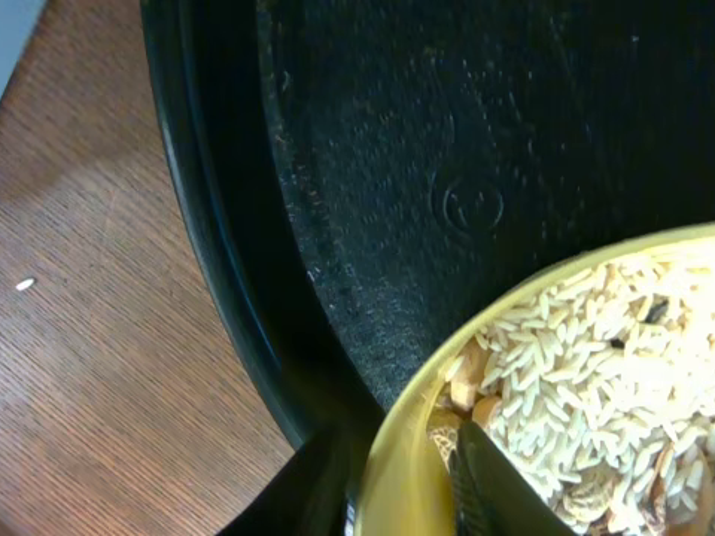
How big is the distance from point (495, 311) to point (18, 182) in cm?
13.9

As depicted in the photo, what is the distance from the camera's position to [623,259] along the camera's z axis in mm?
96

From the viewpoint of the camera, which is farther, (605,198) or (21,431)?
(21,431)

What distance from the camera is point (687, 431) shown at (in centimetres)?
9.6

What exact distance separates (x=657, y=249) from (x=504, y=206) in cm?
3.4

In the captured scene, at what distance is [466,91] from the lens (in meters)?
0.108

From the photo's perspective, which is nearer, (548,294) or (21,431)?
(548,294)

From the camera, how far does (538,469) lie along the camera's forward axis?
0.327 feet

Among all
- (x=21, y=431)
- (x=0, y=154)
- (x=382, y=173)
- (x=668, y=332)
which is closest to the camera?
(x=668, y=332)

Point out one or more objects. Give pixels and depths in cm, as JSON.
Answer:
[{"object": "yellow bowl", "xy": [417, 425], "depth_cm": 10.1}]

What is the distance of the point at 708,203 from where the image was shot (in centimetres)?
10.1

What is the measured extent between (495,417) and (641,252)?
46 millimetres

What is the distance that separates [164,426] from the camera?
0.157m

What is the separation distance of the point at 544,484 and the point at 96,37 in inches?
6.06

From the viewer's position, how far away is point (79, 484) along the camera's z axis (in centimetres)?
17.1

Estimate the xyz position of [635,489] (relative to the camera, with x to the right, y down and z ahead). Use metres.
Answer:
(0.058, 0.046, 0.096)

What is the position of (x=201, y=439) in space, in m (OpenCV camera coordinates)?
(-0.048, 0.054, 0.154)

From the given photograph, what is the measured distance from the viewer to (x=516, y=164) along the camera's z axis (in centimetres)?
10.9
